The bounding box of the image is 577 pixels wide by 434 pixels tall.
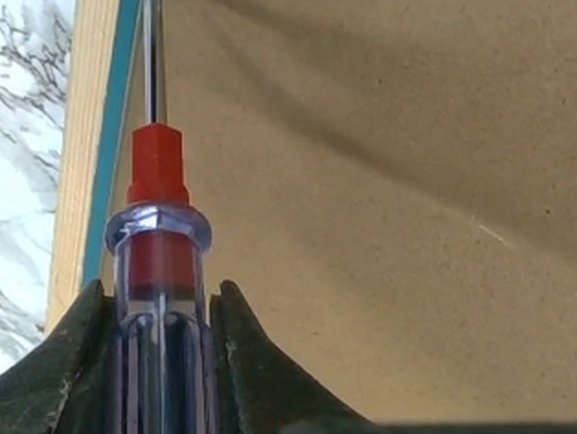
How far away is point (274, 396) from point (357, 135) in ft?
0.345

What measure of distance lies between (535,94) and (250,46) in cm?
7.0

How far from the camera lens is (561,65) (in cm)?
15.0

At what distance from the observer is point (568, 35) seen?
14.7 centimetres

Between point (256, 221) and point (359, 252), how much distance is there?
32 mm

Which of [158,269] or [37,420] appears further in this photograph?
[158,269]

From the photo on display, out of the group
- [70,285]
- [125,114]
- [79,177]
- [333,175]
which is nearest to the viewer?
[333,175]

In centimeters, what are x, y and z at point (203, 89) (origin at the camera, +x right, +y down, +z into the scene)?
(-2.4, -3.5, 19.8)

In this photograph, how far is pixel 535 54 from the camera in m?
0.151

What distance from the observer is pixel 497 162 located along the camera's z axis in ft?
0.545

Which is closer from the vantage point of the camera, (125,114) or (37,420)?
(37,420)

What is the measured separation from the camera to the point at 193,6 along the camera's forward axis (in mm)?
187

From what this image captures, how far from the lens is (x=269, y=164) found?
198 mm

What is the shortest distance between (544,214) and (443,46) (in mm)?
43

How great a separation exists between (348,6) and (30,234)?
177 millimetres

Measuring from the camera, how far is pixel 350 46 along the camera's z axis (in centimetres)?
17.0

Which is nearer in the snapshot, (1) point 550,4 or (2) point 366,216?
(1) point 550,4

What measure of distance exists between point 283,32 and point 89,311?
0.093m

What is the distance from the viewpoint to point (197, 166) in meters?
0.212

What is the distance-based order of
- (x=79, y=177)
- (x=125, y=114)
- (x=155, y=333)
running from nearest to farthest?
(x=155, y=333), (x=125, y=114), (x=79, y=177)

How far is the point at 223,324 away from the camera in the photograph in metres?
0.113

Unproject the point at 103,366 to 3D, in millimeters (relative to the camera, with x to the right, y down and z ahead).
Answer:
(-25, 20, 96)

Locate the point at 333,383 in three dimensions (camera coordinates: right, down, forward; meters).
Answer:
(0.013, 0.051, 0.223)
